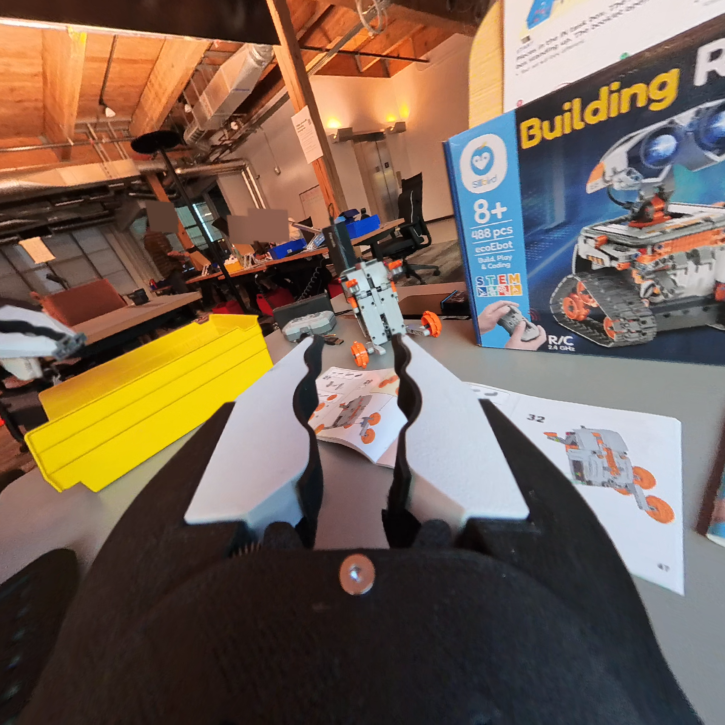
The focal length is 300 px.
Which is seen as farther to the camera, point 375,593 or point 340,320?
point 340,320

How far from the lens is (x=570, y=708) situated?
0.038 metres

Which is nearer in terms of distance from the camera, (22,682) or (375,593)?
(375,593)

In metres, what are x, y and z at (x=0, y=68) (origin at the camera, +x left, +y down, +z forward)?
(4.077, -3.308, 3.422)

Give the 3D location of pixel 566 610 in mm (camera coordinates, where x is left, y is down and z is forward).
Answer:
(-31, 38, 46)

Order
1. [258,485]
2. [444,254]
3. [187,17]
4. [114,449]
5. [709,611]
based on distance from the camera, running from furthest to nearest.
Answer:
[444,254]
[187,17]
[114,449]
[709,611]
[258,485]

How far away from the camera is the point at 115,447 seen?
1.186 feet

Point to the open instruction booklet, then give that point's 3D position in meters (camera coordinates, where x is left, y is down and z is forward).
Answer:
(353,415), at (0.009, 0.055, 0.311)

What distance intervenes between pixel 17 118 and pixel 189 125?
2219mm

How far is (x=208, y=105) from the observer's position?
4.301 m

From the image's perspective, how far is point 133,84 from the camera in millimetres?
4444

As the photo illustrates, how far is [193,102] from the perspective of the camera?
4.966 meters

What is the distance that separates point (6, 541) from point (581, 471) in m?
0.562

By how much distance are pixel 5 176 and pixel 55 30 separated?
2610 mm

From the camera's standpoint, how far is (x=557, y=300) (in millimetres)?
293

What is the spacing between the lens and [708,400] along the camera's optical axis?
0.219m

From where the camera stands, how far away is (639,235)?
9.10 inches

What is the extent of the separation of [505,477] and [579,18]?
447 millimetres
